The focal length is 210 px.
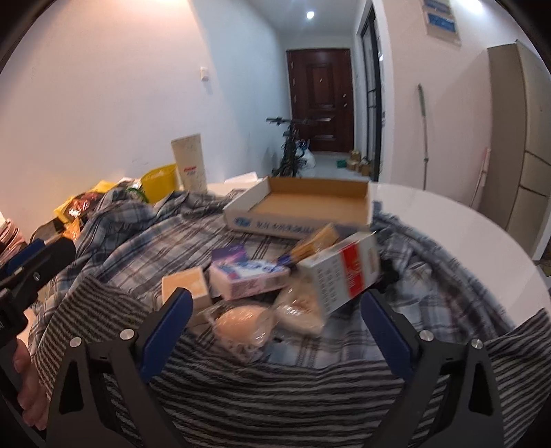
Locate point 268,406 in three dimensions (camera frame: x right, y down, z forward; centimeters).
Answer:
(-0.4, 12.9, 11.5)

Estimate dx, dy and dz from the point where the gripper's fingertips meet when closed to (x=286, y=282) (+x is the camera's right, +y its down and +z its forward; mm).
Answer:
(12, 20, 95)

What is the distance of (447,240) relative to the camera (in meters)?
0.302

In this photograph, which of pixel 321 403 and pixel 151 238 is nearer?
pixel 321 403

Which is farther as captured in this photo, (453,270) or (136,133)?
(136,133)

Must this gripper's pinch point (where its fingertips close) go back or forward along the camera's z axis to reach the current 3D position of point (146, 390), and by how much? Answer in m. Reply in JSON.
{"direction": "back", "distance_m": 0.091}

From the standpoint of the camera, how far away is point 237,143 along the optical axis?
1734 millimetres

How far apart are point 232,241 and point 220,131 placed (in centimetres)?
137.5

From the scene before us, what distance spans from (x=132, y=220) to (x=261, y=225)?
25.7 cm

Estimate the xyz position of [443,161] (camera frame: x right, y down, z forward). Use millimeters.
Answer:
(1270, -519, 1154)

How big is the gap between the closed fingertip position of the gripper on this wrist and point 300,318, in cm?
8.6

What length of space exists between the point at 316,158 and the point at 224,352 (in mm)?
3874

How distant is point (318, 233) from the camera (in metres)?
0.228

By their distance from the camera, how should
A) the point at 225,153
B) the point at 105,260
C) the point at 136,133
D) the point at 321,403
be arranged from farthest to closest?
the point at 225,153, the point at 136,133, the point at 105,260, the point at 321,403

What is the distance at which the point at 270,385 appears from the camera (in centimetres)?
13.8

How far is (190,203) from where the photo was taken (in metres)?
0.450

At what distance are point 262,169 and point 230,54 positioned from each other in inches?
54.33

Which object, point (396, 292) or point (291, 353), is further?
point (396, 292)

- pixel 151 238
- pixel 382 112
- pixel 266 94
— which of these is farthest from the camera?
pixel 266 94

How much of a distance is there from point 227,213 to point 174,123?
3.101 feet

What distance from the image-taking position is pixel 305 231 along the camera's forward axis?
0.311 m

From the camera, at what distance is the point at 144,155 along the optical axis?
810 millimetres

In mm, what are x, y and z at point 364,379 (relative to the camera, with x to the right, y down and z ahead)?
(70, 115, 124)

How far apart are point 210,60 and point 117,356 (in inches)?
66.72

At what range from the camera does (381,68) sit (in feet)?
5.318

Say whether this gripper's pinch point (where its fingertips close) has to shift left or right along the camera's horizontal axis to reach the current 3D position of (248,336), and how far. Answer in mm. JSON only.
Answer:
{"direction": "left", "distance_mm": 23}

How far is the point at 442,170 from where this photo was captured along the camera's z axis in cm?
118.9
